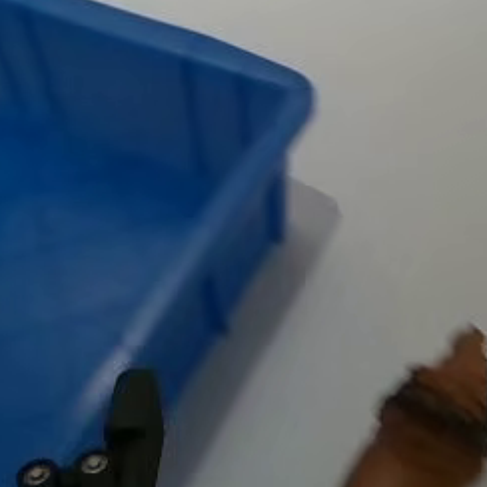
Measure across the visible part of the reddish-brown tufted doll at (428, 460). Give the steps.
Real span ≈ 3.1 cm
Endpoints: (375, 429), (471, 486)
Span in the image = √((471 − 375)² + (486 − 429)²) = 112 px
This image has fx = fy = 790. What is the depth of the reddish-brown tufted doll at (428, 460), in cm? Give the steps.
Depth = focal length × real span ÷ span in the image = 790 × 3.1 ÷ 112 = 21.9 cm
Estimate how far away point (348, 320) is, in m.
0.31
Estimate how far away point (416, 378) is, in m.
0.22
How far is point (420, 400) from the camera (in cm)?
21.9
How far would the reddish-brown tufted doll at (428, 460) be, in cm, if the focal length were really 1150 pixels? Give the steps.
Depth = focal length × real span ÷ span in the image = 1150 × 3.1 ÷ 112 = 31.8 cm
